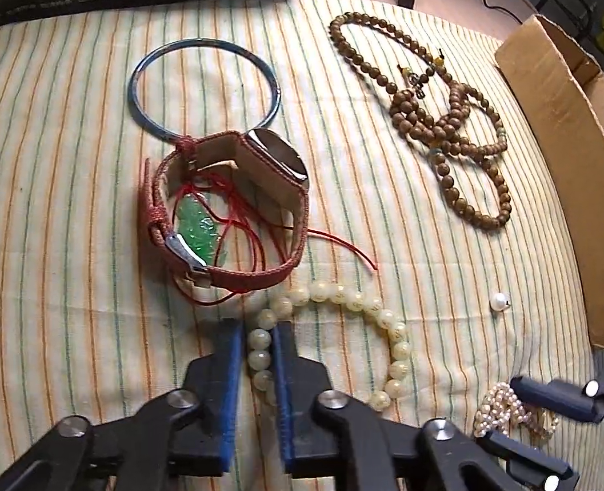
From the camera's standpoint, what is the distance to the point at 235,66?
0.514 feet

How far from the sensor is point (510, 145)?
210 mm

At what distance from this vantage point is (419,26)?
22.8 cm

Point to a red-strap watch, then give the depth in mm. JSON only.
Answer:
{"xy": [276, 167], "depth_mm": 122}

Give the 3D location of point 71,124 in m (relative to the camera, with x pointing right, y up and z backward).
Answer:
(-0.097, 0.052, -0.120)

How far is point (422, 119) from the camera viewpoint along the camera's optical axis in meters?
0.184

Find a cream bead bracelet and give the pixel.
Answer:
[391, 333]

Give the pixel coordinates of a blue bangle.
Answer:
(136, 74)

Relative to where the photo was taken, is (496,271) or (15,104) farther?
(496,271)

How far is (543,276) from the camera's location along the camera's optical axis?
181 mm

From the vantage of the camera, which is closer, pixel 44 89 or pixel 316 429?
pixel 316 429

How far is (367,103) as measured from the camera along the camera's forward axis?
17.4 centimetres

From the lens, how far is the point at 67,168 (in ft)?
0.377

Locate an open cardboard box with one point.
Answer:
[596, 179]

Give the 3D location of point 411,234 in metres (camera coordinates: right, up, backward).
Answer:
(0.050, 0.005, -0.155)

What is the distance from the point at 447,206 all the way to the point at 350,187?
5.4cm

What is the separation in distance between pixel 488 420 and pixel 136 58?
24.5 cm

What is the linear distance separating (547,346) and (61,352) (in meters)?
0.242

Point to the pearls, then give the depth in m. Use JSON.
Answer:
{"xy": [496, 404], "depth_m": 0.142}

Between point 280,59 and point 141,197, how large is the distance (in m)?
0.105

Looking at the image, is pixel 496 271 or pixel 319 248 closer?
pixel 319 248

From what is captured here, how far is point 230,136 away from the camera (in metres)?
0.123
